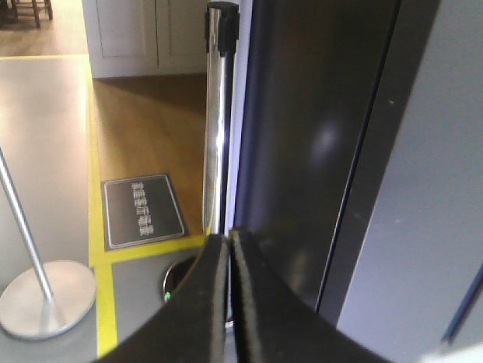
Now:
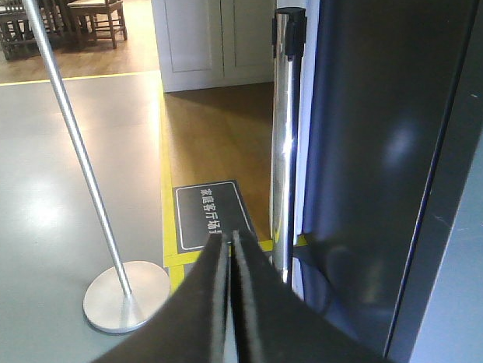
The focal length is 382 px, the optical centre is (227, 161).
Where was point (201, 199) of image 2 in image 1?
[132, 194]
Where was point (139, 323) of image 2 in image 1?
[62, 328]
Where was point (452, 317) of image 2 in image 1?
[368, 307]
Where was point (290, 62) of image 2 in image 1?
[223, 58]
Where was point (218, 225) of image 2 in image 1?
[149, 221]
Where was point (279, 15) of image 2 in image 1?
[212, 10]
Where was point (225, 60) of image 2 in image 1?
[159, 48]
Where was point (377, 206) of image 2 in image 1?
[303, 202]
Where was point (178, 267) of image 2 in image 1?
[105, 266]
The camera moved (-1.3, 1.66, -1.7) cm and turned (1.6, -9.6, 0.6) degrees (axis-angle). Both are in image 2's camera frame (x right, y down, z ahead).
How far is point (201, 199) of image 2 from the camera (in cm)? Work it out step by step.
Match in image 1: (132, 194)
Lens distortion: small
Without the rotation = (132, 194) rotated by (-1.6, 9.6, -0.6) degrees = (198, 204)
Disparity in y = 204 − 199 = 5 px, too small to triangulate
Depth by eye ≈ 173.8 cm
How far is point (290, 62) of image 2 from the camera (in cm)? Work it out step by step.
Match in image 1: (223, 58)
Lens distortion: small
Without the rotation = (223, 58) rotated by (-1.6, 9.6, -0.6) degrees = (286, 68)
Disparity in y = 68 − 62 = 6 px, too small to triangulate
Depth by eye ≈ 85.3 cm
